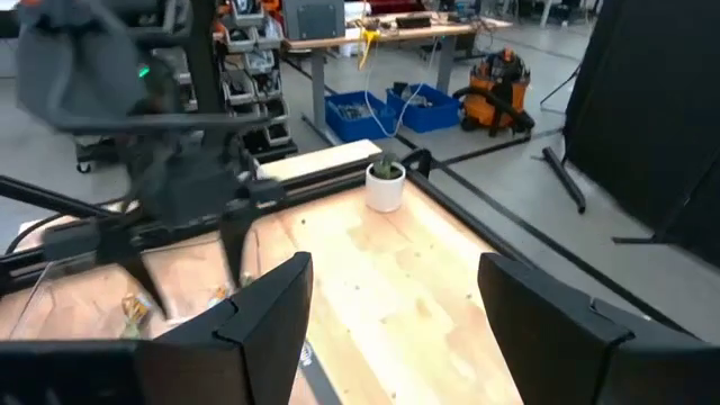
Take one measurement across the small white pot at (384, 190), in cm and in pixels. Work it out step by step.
True size ≈ 6.9 cm
Opposite edges: (366, 187), (402, 187)
Size in pixels = 402 − 366 = 36 px
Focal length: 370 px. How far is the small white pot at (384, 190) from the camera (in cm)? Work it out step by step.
Distance from the camera = focal length × true size ÷ size in pixels = 370 × 6.9 ÷ 36 = 70.9 cm
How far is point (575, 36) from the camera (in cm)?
487.6
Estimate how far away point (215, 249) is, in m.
0.625
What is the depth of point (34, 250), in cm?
58.2
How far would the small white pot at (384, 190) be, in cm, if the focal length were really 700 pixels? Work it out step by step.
Distance from the camera = focal length × true size ÷ size in pixels = 700 × 6.9 ÷ 36 = 134.2 cm
